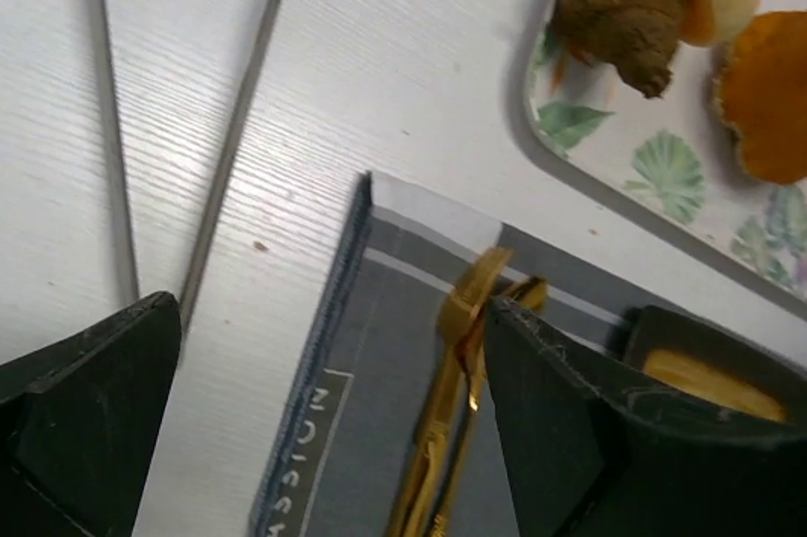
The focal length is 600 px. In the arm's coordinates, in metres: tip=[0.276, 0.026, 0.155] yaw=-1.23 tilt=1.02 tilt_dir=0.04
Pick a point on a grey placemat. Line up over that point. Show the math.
Grey placemat: pixel (332, 493)
Spot straight below the gripper: (207, 293)
Gap right in the image ≈ 0.061 m
Gap up in the image ≈ -0.099 m
Image right, in the arm's axes = (cos(yaw), sin(yaw)) = (cos(-1.23), sin(-1.23)) = (0.334, -0.942)
Image up, in the arm's axes = (-sin(yaw), cos(yaw)) = (0.942, 0.334)
Move = gap right × image right + gap up × image up = 0.061 × (0.334, -0.942) + (-0.099) × (0.942, 0.334) = (-0.073, -0.091) m
New position = tip + move = (0.276, 0.026) + (-0.073, -0.091) = (0.203, -0.065) m
Length of the move = √((-0.073)² + (-0.091)²) = 0.117 m
Lined up to begin with (within 0.02 m)? 0.117 ≥ 0.02, so no
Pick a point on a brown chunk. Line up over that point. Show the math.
Brown chunk: pixel (616, 3)
Spot straight below the gripper: (207, 293)
Gap right in the image ≈ 0.196 m
Gap up in the image ≈ 0.153 m
Image right, in the arm's axes = (cos(yaw), sin(yaw)) = (cos(-1.23), sin(-1.23)) = (0.334, -0.942)
Image up, in the arm's axes = (-sin(yaw), cos(yaw)) = (0.942, 0.334)
Move = gap right × image right + gap up × image up = 0.196 × (0.334, -0.942) + 0.153 × (0.942, 0.334) = (0.210, -0.134) m
New position = tip + move = (0.276, 0.026) + (0.210, -0.134) = (0.486, -0.108) m
Length of the move = √(0.210² + (-0.134)²) = 0.249 m
Lined up to begin with (within 0.02 m)? 0.249 ≥ 0.02, so no
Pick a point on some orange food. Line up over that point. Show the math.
Orange food: pixel (786, 83)
Spot straight below the gripper: (207, 293)
Gap right in the image ≈ 0.333 m
Gap up in the image ≈ 0.127 m
Image right, in the arm's axes = (cos(yaw), sin(yaw)) = (cos(-1.23), sin(-1.23)) = (0.334, -0.942)
Image up, in the arm's axes = (-sin(yaw), cos(yaw)) = (0.942, 0.334)
Move = gap right × image right + gap up × image up = 0.333 × (0.334, -0.942) + 0.127 × (0.942, 0.334) = (0.231, -0.271) m
New position = tip + move = (0.276, 0.026) + (0.231, -0.271) = (0.507, -0.245) m
Length of the move = √(0.231² + (-0.271)²) = 0.356 m
Lined up to begin with (within 0.02 m)? 0.356 ≥ 0.02, so no
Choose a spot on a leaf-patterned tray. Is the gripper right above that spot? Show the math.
Leaf-patterned tray: pixel (665, 176)
Spot straight below the gripper: (207, 293)
Gap right in the image ≈ 0.300 m
Gap up in the image ≈ 0.077 m
Image right, in the arm's axes = (cos(yaw), sin(yaw)) = (cos(-1.23), sin(-1.23)) = (0.334, -0.942)
Image up, in the arm's axes = (-sin(yaw), cos(yaw)) = (0.942, 0.334)
Move = gap right × image right + gap up × image up = 0.300 × (0.334, -0.942) + 0.077 × (0.942, 0.334) = (0.173, -0.257) m
New position = tip + move = (0.276, 0.026) + (0.173, -0.257) = (0.449, -0.231) m
Length of the move = √(0.173² + (-0.257)²) = 0.310 m
Lined up (within 0.02 m)? 0.310 ≥ 0.02, so no
